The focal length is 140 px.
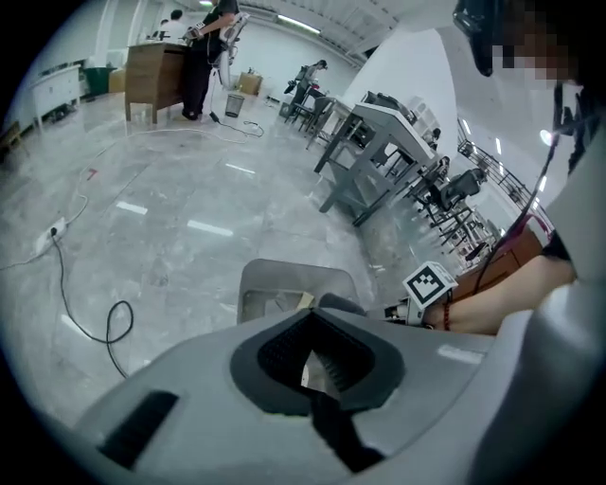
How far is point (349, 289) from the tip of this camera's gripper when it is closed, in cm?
42.3

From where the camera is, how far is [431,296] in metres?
0.193

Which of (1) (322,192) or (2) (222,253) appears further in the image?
(1) (322,192)

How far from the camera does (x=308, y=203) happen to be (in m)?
1.031

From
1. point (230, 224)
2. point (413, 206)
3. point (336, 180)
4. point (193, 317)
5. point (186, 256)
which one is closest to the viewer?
point (193, 317)

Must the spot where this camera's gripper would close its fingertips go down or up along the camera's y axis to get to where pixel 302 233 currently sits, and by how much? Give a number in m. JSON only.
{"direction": "up", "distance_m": 0.078}

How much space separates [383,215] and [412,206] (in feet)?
4.067

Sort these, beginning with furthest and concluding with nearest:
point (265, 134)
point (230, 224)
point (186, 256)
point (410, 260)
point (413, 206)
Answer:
point (413, 206) > point (265, 134) > point (410, 260) > point (230, 224) > point (186, 256)

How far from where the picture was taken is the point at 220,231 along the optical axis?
58.7 cm

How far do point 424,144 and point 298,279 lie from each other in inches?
41.28

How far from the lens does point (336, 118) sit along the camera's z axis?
1.842 m

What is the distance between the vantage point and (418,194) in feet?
6.607

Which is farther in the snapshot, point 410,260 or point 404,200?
point 404,200

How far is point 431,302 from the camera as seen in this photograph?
0.188 meters

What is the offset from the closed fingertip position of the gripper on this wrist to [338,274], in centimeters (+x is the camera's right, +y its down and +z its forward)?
(10.4, 7.7, 38.7)

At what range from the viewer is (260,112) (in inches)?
81.43

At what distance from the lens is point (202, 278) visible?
453 millimetres

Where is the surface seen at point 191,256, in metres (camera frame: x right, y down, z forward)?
(-0.451, 0.073, 0.470)

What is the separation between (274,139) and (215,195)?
122.7cm

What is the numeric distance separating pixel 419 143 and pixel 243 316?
122.6 centimetres

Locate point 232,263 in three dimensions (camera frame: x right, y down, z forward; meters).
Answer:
(-0.305, 0.107, 0.542)

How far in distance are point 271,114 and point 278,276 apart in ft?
10.425

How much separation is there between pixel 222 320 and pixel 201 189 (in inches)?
25.74

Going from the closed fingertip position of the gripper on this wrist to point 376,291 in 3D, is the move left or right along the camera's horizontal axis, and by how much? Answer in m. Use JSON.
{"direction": "right", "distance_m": 0.447}

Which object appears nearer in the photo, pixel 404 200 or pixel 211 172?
pixel 211 172

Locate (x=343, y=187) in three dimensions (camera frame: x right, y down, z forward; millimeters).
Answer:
(233, -328, 884)

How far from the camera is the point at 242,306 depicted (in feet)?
1.548
